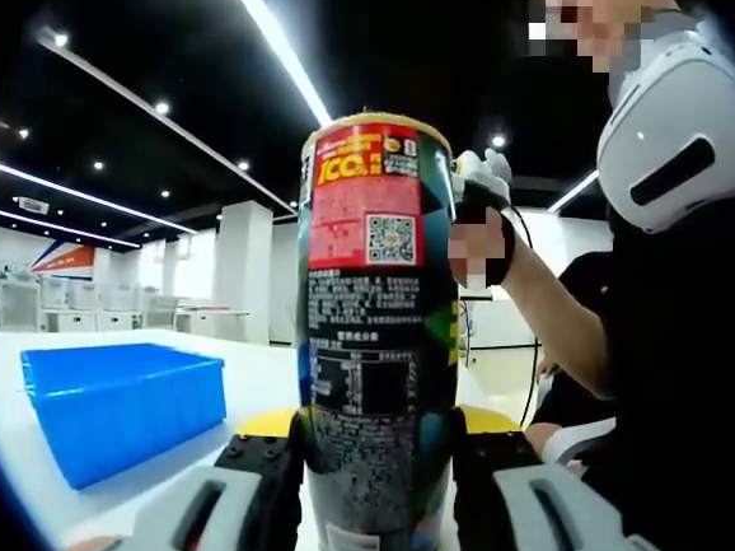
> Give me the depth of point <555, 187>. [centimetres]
346
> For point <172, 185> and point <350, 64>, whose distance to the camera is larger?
point <172, 185>
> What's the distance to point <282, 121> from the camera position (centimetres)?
257
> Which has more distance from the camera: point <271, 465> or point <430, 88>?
point <430, 88>
